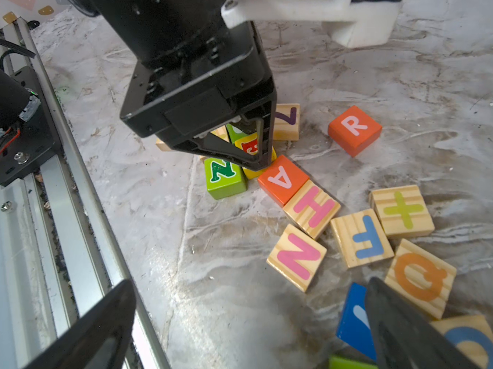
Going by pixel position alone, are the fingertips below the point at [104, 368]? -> No.
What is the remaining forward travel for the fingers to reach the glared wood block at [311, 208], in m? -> About 0.078 m, forward only.
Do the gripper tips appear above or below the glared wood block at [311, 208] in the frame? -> In the frame, the gripper tips are below the glared wood block at [311, 208].
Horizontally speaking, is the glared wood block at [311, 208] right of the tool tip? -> Yes
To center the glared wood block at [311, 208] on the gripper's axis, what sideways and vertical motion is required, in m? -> Move the gripper 0.042 m to the right and 0.025 m down.
